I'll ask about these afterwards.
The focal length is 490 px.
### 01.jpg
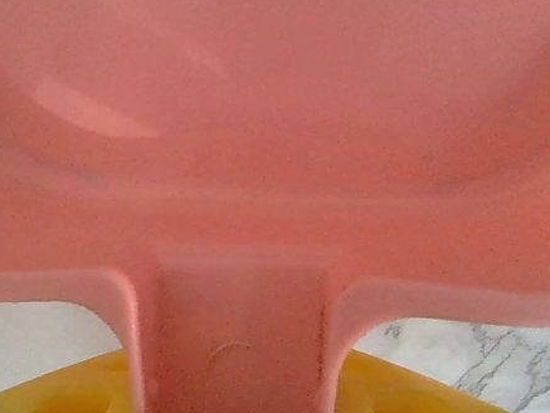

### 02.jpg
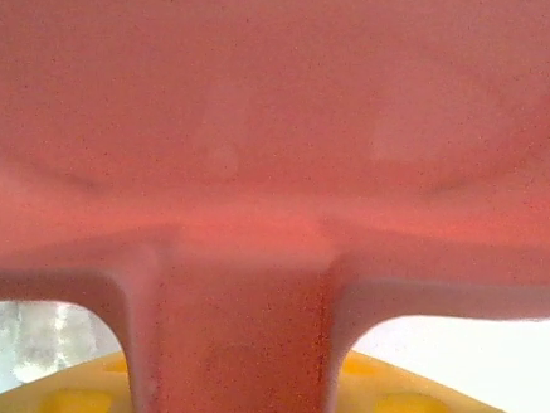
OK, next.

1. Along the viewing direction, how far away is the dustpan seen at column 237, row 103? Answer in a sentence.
The depth at the dustpan seen at column 237, row 103 is 8.3 centimeters.
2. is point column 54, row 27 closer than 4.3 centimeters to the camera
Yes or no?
no
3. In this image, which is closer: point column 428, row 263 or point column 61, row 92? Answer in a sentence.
Looking at point column 428, row 263 and point column 61, row 92, what sits nearer the lens is point column 428, row 263.
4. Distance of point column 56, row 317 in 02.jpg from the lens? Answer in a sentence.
The camera sees point column 56, row 317 in 02.jpg at a depth of 73.2 centimeters.
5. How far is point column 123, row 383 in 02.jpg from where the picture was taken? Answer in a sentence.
The range from the camera to point column 123, row 383 in 02.jpg is 7.3 centimeters.
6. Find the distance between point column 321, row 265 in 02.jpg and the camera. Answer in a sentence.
The range from the camera to point column 321, row 265 in 02.jpg is 5.9 centimeters.
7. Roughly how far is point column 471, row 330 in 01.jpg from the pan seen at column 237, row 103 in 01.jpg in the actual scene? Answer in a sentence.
The actual distance between point column 471, row 330 in 01.jpg and the pan seen at column 237, row 103 in 01.jpg is close to 8.3 centimeters.
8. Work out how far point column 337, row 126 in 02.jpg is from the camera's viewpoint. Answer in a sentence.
Relative to the camera, point column 337, row 126 in 02.jpg sits at a depth of 8.3 centimeters.
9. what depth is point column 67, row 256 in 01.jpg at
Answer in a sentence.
Point column 67, row 256 in 01.jpg is at a depth of 6.6 centimeters.
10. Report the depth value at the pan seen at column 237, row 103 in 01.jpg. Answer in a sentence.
The estimated depth of the pan seen at column 237, row 103 in 01.jpg from the camera is 9.4 centimeters.
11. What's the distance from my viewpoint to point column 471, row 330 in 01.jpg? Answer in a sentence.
From the lens, point column 471, row 330 in 01.jpg is about 12.7 centimeters away.
